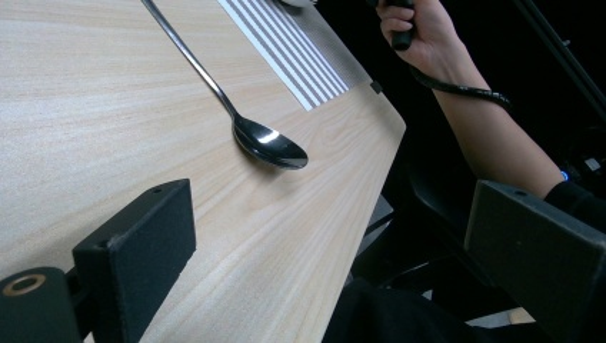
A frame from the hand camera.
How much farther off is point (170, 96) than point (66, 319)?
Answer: About 115 millimetres.
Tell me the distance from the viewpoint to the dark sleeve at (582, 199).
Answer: About 361 millimetres.
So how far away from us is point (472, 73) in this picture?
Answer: About 394 millimetres.
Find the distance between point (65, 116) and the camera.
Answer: About 117 millimetres.
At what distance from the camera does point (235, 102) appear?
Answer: About 202 millimetres.
